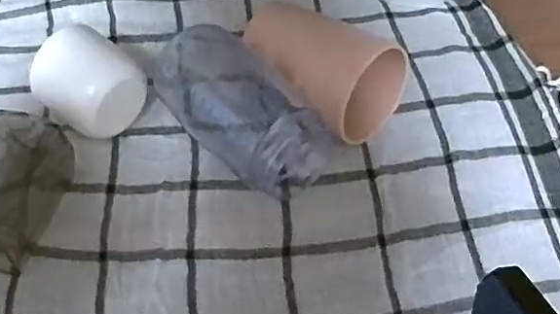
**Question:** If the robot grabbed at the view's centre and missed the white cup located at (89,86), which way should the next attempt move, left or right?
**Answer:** left

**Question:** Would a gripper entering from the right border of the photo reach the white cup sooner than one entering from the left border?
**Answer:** no

